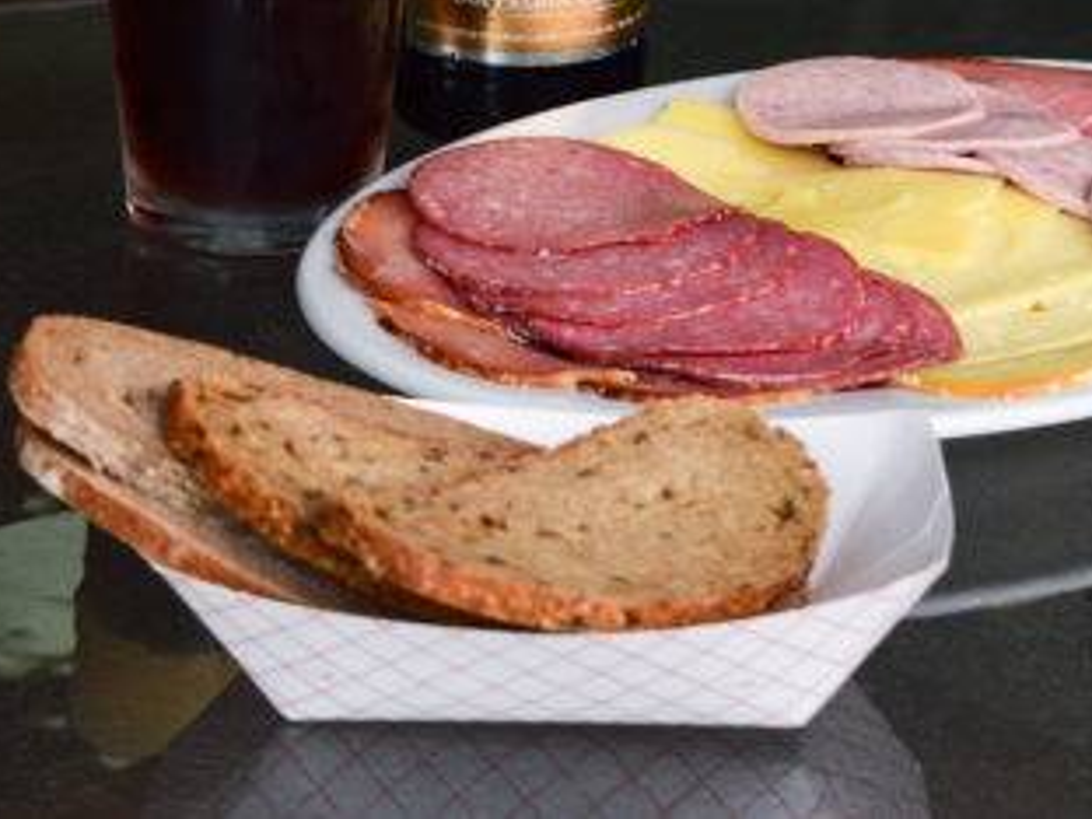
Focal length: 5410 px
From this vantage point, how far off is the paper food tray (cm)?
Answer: 109 cm
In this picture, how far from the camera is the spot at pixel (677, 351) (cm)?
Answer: 124 cm
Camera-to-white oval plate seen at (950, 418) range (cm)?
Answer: 122 cm
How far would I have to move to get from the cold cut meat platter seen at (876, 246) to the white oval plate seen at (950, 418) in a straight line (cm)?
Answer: 9 cm
